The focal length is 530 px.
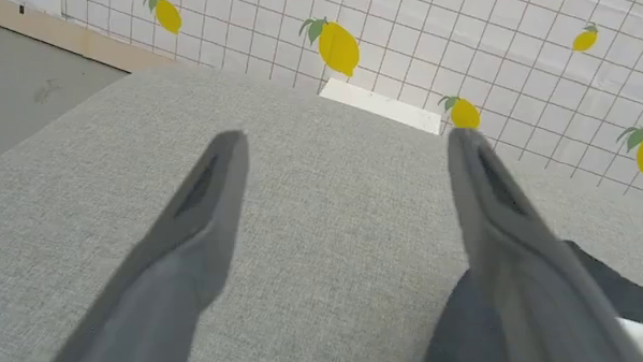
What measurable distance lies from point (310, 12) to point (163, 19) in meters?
0.304

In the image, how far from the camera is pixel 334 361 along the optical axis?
248 millimetres

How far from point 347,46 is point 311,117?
0.549 meters

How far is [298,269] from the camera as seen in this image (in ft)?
0.946

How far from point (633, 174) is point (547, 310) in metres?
1.000

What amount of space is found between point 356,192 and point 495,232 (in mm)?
252

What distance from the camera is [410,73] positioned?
943mm

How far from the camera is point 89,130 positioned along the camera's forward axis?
0.355 metres

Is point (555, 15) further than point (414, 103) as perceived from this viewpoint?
No

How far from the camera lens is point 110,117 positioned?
37.4cm

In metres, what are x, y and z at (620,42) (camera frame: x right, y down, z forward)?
(0.481, -0.222, 0.821)

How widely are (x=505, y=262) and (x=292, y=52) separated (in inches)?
36.42

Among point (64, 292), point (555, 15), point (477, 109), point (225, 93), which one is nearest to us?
point (64, 292)

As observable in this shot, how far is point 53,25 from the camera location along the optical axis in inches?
42.73

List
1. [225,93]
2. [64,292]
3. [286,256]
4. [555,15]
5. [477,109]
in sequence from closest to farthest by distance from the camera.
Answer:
[64,292] → [286,256] → [225,93] → [555,15] → [477,109]

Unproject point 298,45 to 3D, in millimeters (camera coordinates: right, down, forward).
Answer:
(-44, -254, 968)

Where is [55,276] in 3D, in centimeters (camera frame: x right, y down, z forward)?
(-12.4, 4.4, 25.3)

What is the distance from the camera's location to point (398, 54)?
36.54 inches

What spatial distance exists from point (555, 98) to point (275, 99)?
0.636 meters

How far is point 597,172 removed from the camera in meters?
0.942

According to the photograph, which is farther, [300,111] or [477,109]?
[477,109]

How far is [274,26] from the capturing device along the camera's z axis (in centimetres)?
96.0
